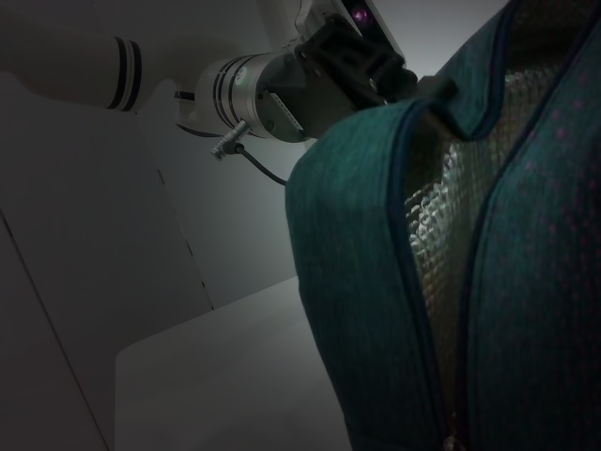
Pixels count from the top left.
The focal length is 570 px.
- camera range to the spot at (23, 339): 4.5 ft
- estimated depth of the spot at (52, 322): 4.6 ft
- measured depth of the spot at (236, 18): 4.3 ft
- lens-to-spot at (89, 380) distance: 4.7 ft
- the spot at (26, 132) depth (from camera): 4.4 ft
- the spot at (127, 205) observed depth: 4.7 ft
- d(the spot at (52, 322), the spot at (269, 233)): 1.9 ft
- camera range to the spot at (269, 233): 4.8 ft
